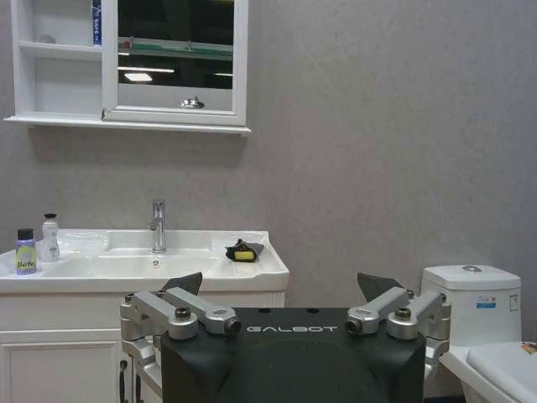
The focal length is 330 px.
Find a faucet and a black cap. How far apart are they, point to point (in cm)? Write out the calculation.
Faucet: pixel (157, 226), depth ≈ 114.4 cm
Black cap: pixel (25, 234), depth ≈ 85.2 cm
Difference in the image plane ≈ 25.5 cm
Depth difference = 114.4 - 85.2 = 29.2 cm
Straight-line distance = √(difference in the image plane² + depth difference²) = √(25.5² + 29.2²) = 38.8 cm
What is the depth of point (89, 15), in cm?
110.6
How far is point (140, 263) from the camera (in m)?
1.10
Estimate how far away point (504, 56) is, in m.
1.31
